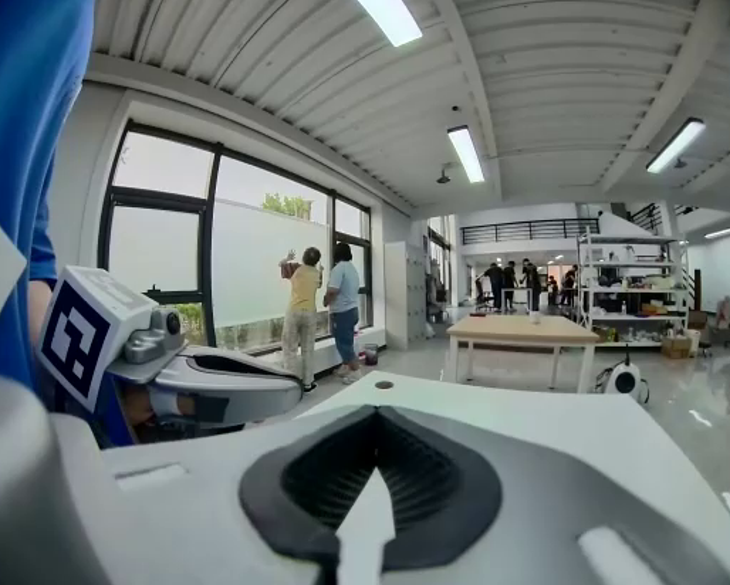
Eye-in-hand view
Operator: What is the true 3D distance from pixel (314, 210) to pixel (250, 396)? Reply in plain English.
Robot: About 312cm, straight-line.
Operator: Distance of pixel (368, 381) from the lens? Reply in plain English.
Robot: Roughly 66cm.
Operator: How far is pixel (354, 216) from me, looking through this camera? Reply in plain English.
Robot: That's 368cm.
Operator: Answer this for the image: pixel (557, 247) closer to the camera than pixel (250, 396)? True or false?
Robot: False
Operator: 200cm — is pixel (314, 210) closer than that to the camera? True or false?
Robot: False
